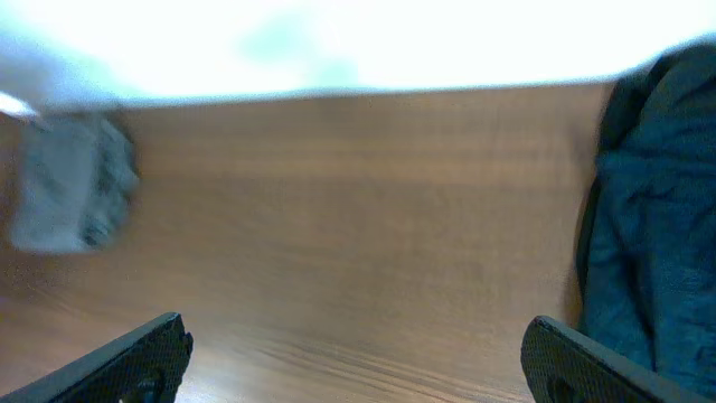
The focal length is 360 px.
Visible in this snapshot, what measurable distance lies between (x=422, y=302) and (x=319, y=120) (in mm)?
323

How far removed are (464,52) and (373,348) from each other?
1.304 feet

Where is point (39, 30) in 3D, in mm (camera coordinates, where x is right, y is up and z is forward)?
(-486, 261, 555)

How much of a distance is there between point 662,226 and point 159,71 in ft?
2.409

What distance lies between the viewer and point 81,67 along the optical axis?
0.648m

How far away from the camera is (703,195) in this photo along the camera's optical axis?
0.351 metres

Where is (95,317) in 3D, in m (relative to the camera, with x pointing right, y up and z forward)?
(-0.448, -0.202, 0.621)

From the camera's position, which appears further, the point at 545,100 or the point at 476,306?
the point at 545,100

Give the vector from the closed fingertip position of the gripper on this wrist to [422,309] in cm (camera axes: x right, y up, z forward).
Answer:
(8.5, -10.3, 36.2)

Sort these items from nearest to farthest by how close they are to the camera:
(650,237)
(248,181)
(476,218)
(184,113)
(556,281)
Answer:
(650,237) < (556,281) < (476,218) < (248,181) < (184,113)

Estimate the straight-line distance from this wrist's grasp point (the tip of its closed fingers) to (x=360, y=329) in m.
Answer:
0.403

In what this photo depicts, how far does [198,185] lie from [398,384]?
0.453m

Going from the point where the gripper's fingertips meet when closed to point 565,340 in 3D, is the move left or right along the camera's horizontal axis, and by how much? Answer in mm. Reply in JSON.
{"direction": "right", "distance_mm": 46}

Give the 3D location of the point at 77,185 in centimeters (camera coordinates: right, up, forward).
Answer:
(-50.8, 2.8, 66.0)

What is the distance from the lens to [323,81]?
22.92 inches

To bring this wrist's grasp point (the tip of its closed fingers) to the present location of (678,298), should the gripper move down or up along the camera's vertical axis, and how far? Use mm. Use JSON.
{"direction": "down", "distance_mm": 54}

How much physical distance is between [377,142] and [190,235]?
13.64 inches

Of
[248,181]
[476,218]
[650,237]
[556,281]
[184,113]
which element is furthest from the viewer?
[184,113]

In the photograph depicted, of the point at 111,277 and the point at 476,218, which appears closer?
the point at 476,218

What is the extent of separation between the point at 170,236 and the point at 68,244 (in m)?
0.198

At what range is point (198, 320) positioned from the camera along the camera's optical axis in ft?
1.820

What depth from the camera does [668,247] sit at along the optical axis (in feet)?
1.110

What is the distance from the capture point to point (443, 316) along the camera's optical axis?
0.447 m

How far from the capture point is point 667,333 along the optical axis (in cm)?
32.3

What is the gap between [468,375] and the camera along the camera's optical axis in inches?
16.56

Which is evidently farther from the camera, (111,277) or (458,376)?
(111,277)

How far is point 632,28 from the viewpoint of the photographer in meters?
0.388
